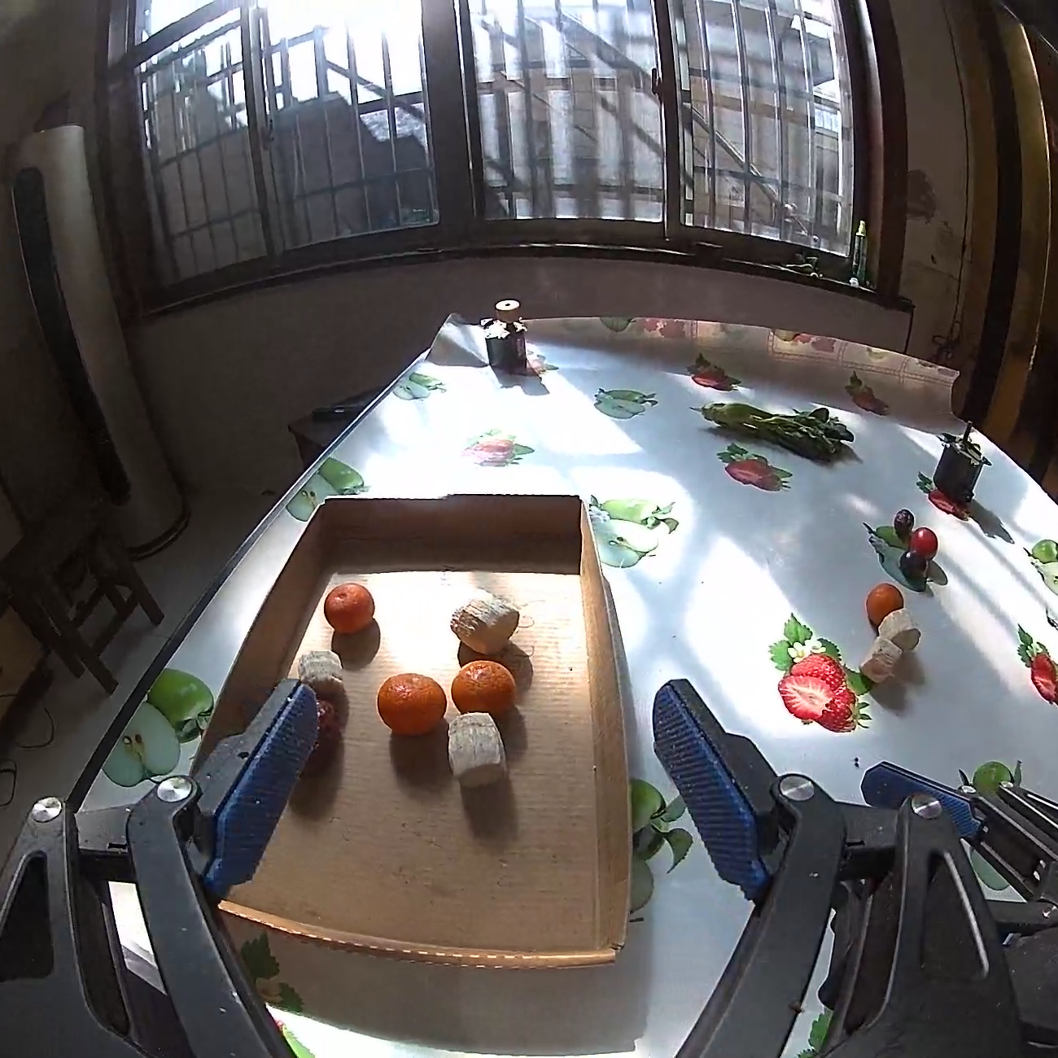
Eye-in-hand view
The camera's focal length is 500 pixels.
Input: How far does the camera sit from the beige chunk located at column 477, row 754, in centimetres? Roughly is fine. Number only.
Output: 22
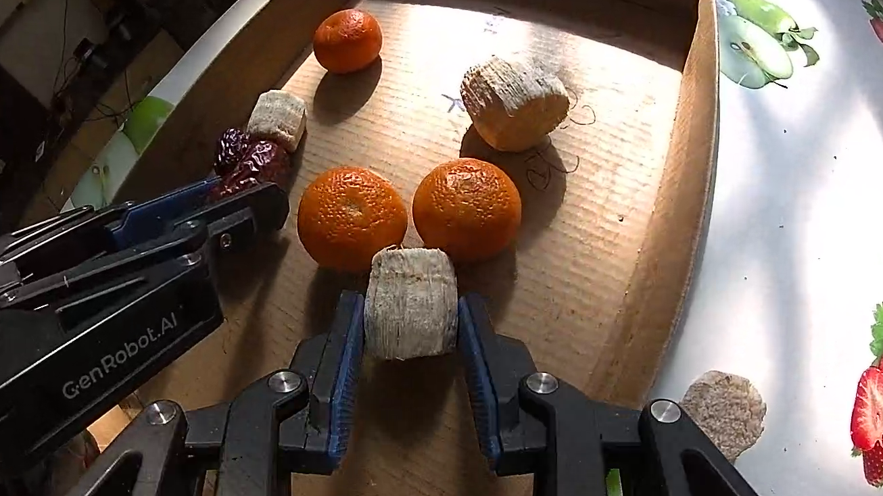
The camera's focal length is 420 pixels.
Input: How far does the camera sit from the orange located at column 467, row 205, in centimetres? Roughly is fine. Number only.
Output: 12
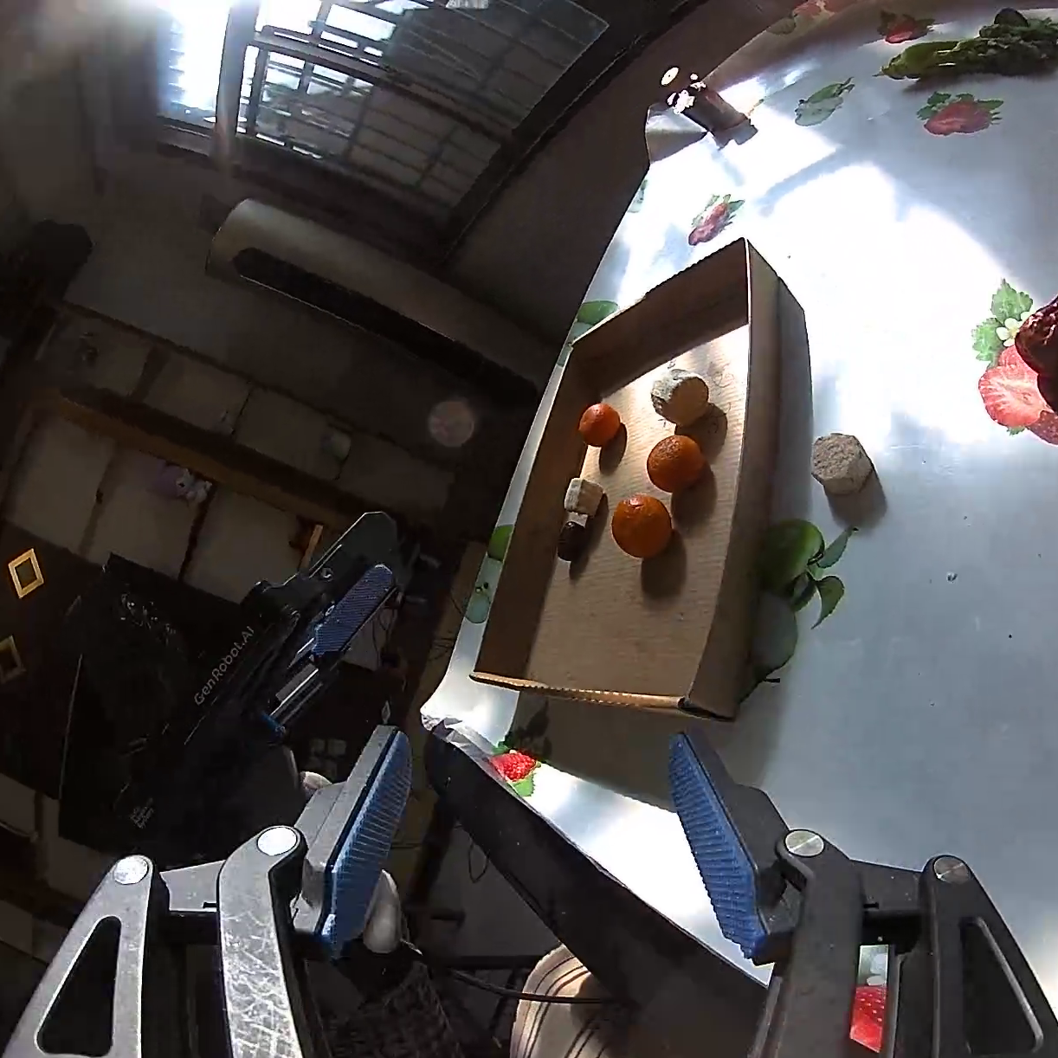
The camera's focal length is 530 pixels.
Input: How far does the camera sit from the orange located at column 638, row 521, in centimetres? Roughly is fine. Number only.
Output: 28
